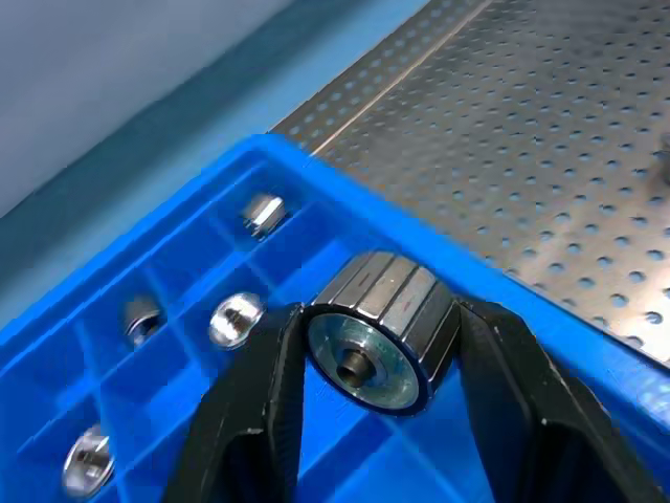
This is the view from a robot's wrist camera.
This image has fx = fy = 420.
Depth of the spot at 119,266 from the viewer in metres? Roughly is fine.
0.25
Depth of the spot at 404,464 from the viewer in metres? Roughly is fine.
0.18
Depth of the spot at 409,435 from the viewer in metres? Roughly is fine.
0.18
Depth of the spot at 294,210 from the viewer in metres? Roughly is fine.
0.27
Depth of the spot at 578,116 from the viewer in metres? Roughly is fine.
0.27
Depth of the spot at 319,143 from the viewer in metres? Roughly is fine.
0.35
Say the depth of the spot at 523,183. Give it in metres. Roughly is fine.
0.26
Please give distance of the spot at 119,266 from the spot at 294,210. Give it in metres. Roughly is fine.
0.11
